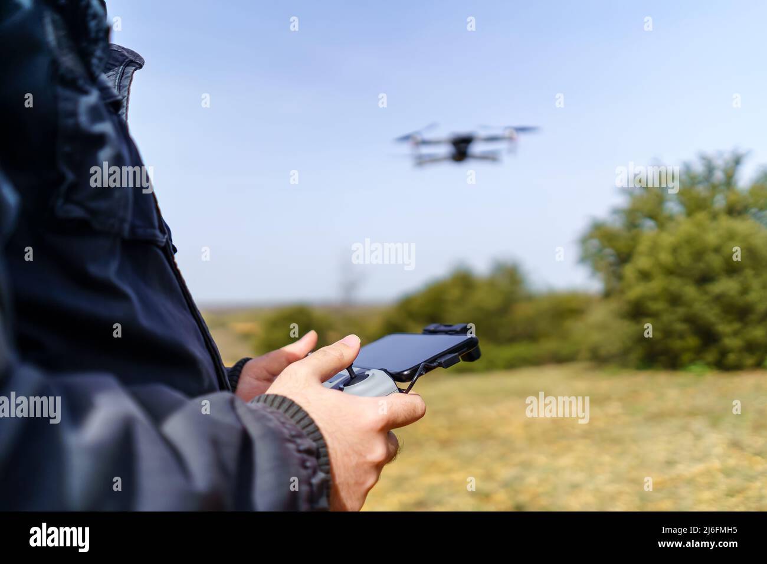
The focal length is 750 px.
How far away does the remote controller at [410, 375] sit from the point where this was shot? about 0.679m
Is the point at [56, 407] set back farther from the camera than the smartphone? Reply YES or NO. NO
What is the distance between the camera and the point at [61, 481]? about 0.403m
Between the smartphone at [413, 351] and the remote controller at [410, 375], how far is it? about 0.072m
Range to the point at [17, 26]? about 0.455m
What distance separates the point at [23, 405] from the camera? about 0.387m
